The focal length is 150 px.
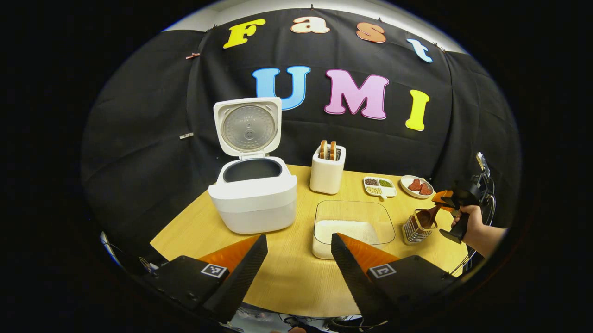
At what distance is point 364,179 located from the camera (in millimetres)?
668

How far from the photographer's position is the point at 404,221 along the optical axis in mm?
411

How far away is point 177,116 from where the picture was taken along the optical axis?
2.171ft

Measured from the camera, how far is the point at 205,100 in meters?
0.74

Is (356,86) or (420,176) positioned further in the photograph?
(420,176)

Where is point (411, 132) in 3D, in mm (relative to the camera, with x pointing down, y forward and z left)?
(-250, 670, -690)

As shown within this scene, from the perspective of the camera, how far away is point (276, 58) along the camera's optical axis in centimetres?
60.2

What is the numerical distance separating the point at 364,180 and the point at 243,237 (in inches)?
22.81

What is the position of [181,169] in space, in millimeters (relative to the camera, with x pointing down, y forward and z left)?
(1, 782, 786)

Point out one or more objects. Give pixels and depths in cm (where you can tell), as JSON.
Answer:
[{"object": "white rice cooker", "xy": [252, 196], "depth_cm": 30.7}, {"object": "dark brown wooden spoon", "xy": [426, 215]}, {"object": "pale wooden worktop", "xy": [287, 277], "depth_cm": 26.5}, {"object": "small wire chopstick holder", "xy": [415, 229]}]

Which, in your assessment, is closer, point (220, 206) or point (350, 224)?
point (220, 206)

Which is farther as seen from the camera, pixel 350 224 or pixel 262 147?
pixel 262 147

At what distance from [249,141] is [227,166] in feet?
0.45

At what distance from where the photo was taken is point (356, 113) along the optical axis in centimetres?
69.4

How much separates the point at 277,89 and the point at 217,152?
623mm

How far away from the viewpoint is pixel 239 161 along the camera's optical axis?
527 mm

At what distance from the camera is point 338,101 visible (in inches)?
26.78

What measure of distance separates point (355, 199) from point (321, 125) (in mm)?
467
